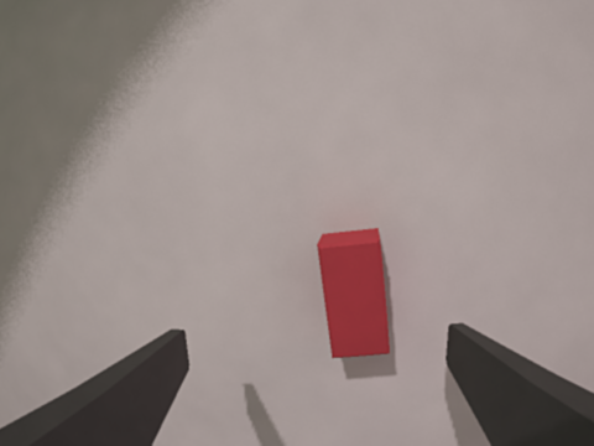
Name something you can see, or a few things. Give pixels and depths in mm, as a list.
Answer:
- block (354, 292): 155 mm

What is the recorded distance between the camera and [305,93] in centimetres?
16.7

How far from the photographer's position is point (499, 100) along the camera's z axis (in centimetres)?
15.4

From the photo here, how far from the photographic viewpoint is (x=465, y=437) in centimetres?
18.4

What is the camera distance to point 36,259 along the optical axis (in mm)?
207

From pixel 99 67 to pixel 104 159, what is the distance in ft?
0.156

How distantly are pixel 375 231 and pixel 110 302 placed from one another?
144 mm

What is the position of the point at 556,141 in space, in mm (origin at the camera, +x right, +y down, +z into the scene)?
(115, -36, 152)

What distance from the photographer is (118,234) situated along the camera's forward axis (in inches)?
7.63

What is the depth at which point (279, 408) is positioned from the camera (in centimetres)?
19.7

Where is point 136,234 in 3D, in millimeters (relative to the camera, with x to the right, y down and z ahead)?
(-80, 6, 192)

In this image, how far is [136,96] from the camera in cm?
18.0

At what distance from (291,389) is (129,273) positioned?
0.334 feet

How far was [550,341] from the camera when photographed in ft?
0.551

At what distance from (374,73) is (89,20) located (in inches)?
5.90
